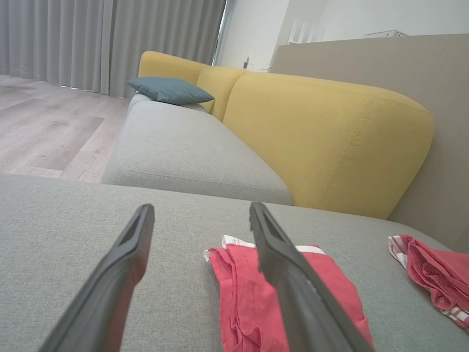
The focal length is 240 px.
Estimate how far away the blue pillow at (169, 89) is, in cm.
178.0
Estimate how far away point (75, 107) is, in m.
2.375
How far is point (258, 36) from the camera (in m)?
2.036
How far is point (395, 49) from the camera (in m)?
0.856
